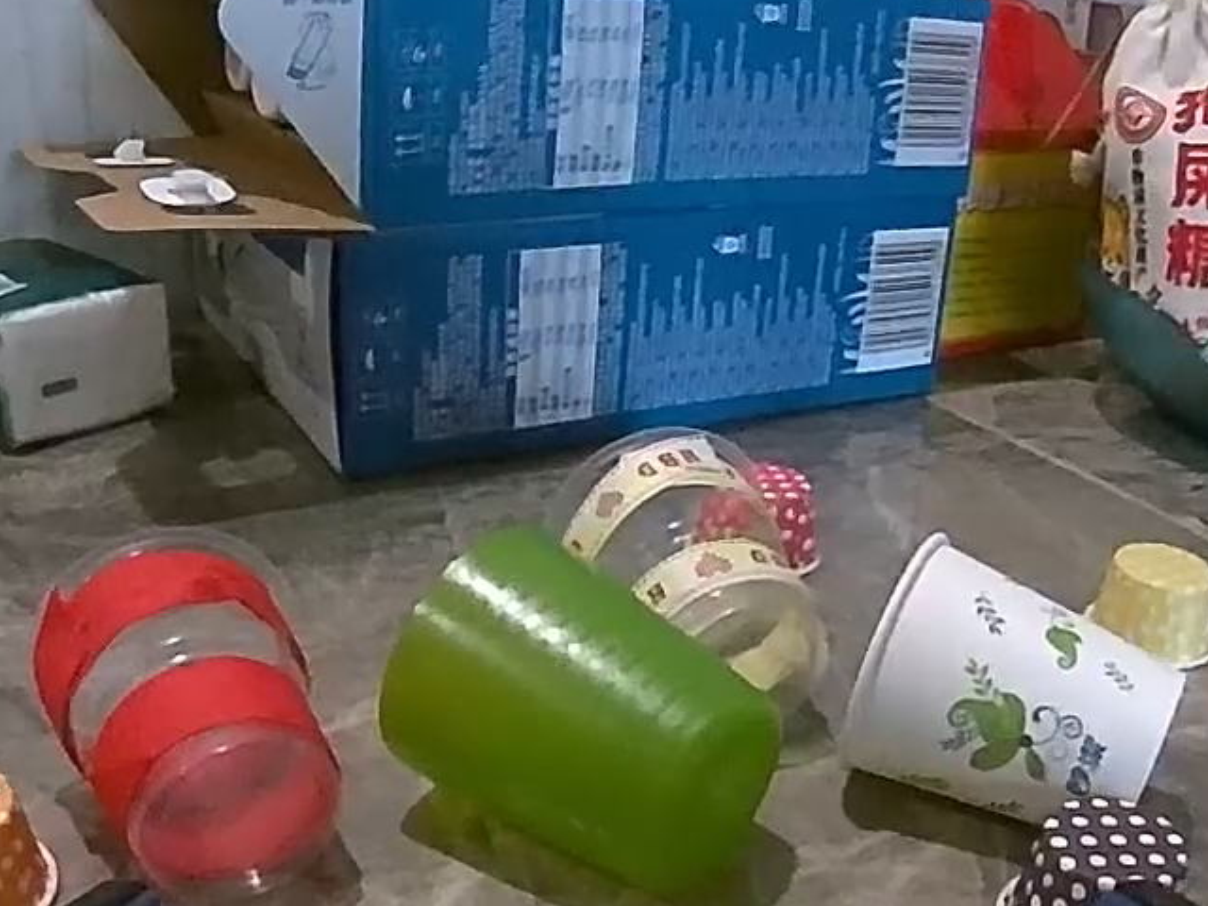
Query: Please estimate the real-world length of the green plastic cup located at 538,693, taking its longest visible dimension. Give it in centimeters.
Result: 9.6
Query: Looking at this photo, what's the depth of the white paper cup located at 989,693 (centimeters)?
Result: 34.6
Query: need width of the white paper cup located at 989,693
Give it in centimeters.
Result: 5.6
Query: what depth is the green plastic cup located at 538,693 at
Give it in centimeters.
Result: 32.5
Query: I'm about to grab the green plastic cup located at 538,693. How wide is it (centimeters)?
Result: 6.2
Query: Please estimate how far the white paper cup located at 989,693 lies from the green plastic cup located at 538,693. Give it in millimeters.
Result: 113
